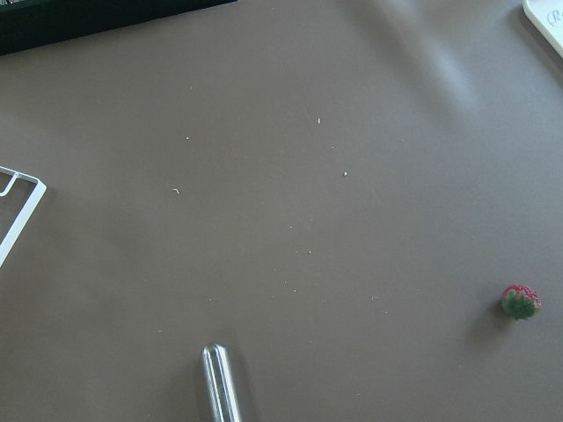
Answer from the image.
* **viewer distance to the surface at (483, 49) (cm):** 52
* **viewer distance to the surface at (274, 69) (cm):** 49
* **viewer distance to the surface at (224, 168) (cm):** 43
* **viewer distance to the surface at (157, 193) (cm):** 42
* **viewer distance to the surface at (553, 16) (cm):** 55
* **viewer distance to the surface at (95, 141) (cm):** 43
